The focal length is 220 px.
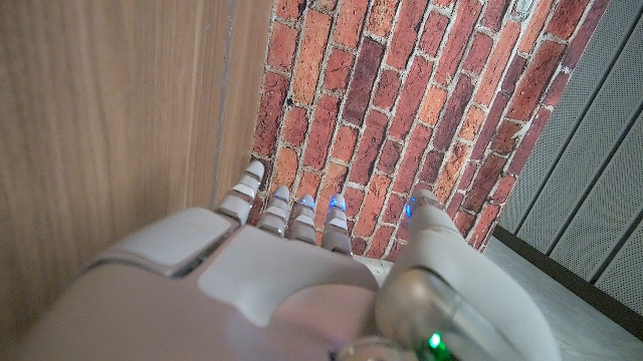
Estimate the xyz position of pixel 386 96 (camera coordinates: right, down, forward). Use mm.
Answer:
(158, -219, 579)

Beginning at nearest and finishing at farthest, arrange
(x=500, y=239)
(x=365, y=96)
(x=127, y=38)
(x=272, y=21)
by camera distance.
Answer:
(x=127, y=38) < (x=272, y=21) < (x=365, y=96) < (x=500, y=239)

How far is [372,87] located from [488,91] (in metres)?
0.334

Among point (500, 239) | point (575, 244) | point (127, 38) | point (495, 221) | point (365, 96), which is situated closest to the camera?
point (127, 38)

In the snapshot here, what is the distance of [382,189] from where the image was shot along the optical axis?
66.5 centimetres

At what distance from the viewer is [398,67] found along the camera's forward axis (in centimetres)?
55.9

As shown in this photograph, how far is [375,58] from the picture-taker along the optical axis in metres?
0.545

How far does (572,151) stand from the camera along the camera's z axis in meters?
1.165

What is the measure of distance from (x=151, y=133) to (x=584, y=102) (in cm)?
178.4

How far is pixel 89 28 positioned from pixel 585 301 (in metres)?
1.724

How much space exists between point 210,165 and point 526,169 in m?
1.703

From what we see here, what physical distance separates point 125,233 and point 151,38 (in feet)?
0.428

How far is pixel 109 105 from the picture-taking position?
13.0cm

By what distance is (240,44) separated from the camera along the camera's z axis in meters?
0.333

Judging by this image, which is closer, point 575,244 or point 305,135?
point 305,135

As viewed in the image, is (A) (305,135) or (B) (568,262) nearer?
(A) (305,135)

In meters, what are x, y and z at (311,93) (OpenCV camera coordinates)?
(-0.034, -0.219, 0.559)

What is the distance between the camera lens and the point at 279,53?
519mm

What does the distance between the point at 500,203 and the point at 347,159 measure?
0.524 metres

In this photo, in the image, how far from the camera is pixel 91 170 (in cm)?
12.8

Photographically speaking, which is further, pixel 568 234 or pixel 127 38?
pixel 568 234

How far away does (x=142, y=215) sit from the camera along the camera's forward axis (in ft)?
0.600

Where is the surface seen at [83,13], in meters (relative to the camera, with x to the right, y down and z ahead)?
(-0.115, -0.077, 0.106)
